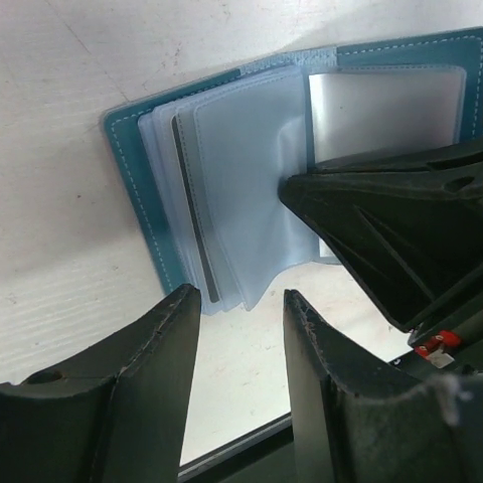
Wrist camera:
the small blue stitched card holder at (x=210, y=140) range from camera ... 16.9 centimeters
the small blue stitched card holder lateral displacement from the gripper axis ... 1.2 centimeters to the left
